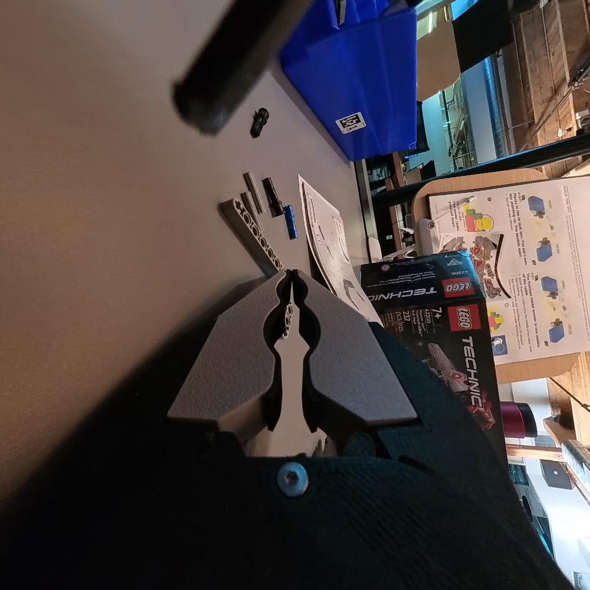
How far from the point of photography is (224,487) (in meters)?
0.05

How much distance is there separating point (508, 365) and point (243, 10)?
0.54 m

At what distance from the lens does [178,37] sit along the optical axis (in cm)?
11.7

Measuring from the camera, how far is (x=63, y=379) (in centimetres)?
6.3

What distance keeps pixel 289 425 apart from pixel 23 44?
0.18 metres

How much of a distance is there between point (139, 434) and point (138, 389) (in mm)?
22

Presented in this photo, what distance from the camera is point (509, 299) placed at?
0.43m

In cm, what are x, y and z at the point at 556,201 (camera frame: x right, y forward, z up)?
(42.4, 43.5, 15.1)

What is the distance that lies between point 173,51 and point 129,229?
8.9cm

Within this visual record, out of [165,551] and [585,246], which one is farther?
[585,246]

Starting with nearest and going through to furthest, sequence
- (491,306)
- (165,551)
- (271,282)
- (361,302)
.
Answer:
(165,551), (271,282), (361,302), (491,306)

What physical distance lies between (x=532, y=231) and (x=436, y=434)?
52.7cm

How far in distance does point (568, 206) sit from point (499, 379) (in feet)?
1.00

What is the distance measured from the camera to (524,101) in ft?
16.14

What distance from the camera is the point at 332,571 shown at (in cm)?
3.9

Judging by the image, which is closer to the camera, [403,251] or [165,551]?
[165,551]

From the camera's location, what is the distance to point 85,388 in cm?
6.7

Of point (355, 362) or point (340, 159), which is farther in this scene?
point (340, 159)

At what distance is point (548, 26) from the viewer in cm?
427.6

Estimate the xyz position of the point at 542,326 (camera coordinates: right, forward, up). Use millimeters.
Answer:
(399, 430, -52)

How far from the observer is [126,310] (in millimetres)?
80

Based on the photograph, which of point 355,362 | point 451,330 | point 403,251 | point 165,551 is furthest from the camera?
point 403,251

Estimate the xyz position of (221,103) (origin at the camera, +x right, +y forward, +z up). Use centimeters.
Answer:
(-2.0, 7.1, 5.1)
